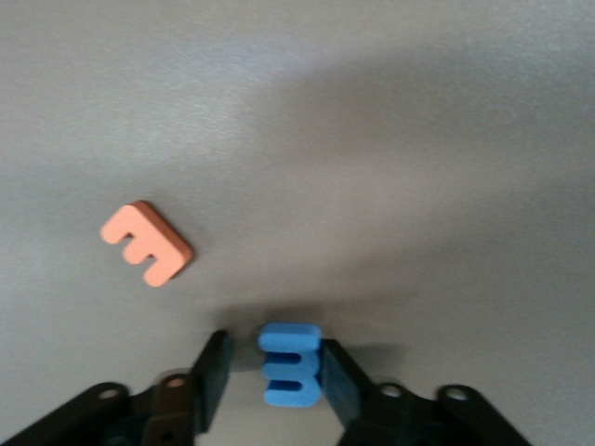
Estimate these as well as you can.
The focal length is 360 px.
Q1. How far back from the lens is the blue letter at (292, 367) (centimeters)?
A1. 14.5 centimeters

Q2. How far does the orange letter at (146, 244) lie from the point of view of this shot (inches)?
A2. 5.5 inches

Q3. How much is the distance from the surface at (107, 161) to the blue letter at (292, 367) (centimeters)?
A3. 10.7 centimeters

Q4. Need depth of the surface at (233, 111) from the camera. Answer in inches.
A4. 4.9 inches

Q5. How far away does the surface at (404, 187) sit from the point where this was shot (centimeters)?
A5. 12.5 centimeters

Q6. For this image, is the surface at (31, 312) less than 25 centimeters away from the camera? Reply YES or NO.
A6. YES

